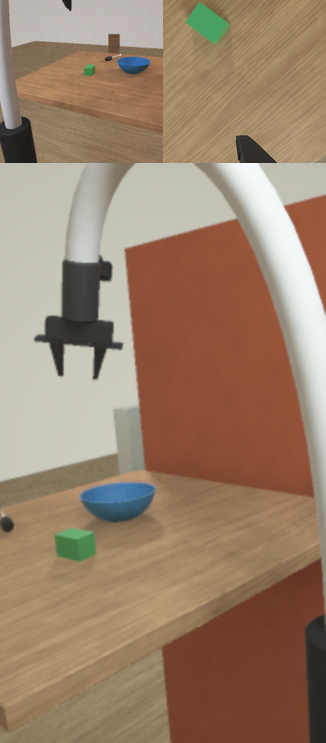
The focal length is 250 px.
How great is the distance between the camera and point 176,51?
1.442 feet

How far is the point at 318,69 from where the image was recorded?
427 millimetres

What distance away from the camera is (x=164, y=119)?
456 mm

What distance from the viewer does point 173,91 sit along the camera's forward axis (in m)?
0.448

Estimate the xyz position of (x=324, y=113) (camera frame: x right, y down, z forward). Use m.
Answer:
(0.132, 0.053, 0.435)

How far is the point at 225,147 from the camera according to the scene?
454 millimetres

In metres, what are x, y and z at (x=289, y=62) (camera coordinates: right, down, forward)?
(0.073, -0.032, 0.429)

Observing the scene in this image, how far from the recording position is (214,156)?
18.03 inches

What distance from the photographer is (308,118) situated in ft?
1.436

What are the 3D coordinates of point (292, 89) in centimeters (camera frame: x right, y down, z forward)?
(7.8, 1.3, 43.4)

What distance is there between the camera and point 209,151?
45.7 centimetres

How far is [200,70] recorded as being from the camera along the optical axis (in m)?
0.441
